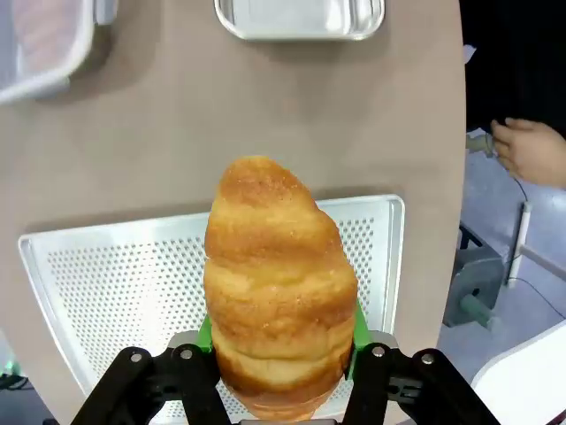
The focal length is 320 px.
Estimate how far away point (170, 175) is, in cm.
27.2
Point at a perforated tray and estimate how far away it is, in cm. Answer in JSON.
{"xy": [117, 287], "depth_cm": 29.6}
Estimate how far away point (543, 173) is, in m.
0.34
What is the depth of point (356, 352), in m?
0.10
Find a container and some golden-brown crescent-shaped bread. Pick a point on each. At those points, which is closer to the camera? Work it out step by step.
Container: at (252, 19), depth ≈ 20.3 cm
Golden-brown crescent-shaped bread: at (281, 283), depth ≈ 9.3 cm
Comparison: 9.3 < 20.3
Closer: golden-brown crescent-shaped bread
